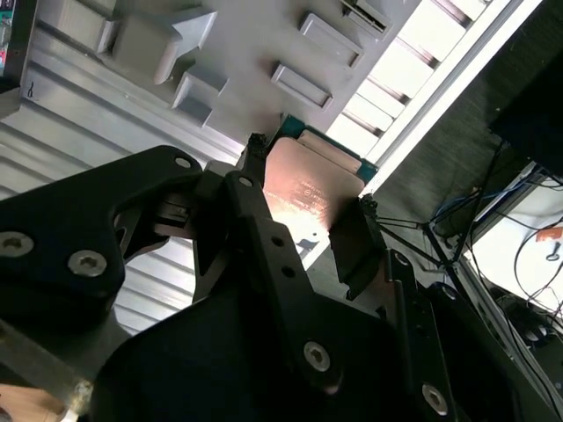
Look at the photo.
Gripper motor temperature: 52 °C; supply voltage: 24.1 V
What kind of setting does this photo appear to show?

A robotics workspace

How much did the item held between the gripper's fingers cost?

Can't tell from the photo

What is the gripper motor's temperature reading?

The gripper motor's temperature reads 52 °C.

What is the distance between the camera and the cpu at x=308, y=180?

Approximately 0.143m.

Next, the distance between the cpu at x=308, y=180 and the point at x=535, y=258.

Approximately 1.590m.

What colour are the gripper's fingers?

The gripper's fingers are black.

